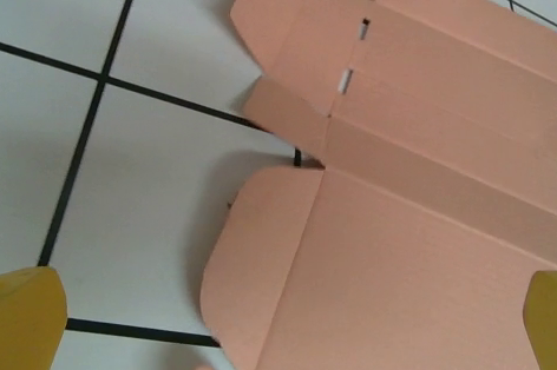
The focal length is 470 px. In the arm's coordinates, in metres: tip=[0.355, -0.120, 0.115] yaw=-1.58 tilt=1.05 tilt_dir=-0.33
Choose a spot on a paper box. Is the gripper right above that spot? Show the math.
Paper box: pixel (367, 278)
Going straight down, the gripper lands at: (158, 333)
Gap right in the image ≈ 0.098 m
Gap up in the image ≈ 0.029 m
Image right, in the arm's axes = (cos(yaw), sin(yaw)) = (cos(-1.58), sin(-1.58)) = (-0.009, -1.000)
Image up, in the arm's axes = (-sin(yaw), cos(yaw)) = (1.000, -0.009)
Move = gap right × image right + gap up × image up = 0.098 × (-0.009, -1.000) + 0.029 × (1.000, -0.009) = (0.028, -0.098) m
New position = tip + move = (0.355, -0.120) + (0.028, -0.098) = (0.383, -0.218) m
Length of the move = √(0.028² + (-0.098)²) = 0.102 m
Lined up (within 0.02 m)? 0.102 ≥ 0.02, so no
